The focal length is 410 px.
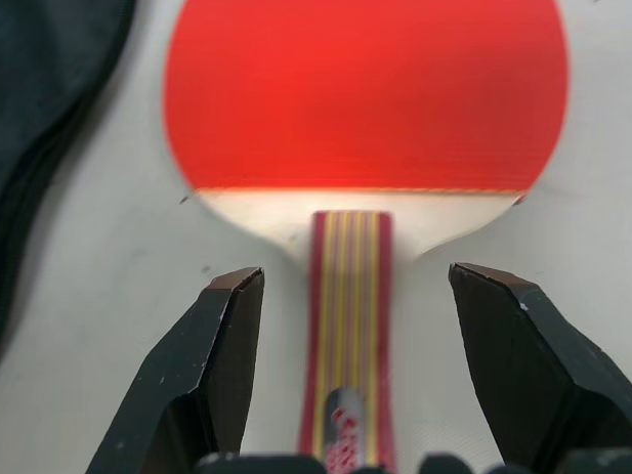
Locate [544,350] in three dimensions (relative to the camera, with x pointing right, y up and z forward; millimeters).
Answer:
(37, -19, 66)

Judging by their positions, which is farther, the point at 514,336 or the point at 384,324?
the point at 384,324

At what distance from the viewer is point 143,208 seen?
163 mm

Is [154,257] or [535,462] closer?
[535,462]

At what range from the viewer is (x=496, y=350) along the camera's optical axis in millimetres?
80

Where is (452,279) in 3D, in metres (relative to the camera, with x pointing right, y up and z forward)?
(0.035, -0.011, 0.104)

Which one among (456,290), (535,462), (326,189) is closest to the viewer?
(535,462)

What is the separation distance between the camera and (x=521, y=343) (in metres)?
0.072

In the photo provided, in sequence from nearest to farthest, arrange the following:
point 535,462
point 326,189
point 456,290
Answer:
point 535,462, point 456,290, point 326,189

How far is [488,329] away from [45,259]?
163 mm

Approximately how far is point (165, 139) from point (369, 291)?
0.109 m

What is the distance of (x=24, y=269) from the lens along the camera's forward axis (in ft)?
0.516

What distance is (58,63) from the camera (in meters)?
0.179

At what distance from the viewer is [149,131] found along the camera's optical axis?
17.3cm

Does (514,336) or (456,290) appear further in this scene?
(456,290)

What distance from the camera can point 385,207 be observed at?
140 millimetres

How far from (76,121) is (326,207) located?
0.117 metres

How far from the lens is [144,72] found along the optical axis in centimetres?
18.1

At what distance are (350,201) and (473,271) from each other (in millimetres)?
59

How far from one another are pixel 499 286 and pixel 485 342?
0.013 metres

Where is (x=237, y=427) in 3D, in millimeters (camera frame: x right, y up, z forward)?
(-15, -35, 74)

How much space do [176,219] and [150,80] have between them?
2.75 inches

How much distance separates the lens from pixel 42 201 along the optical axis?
0.163 m
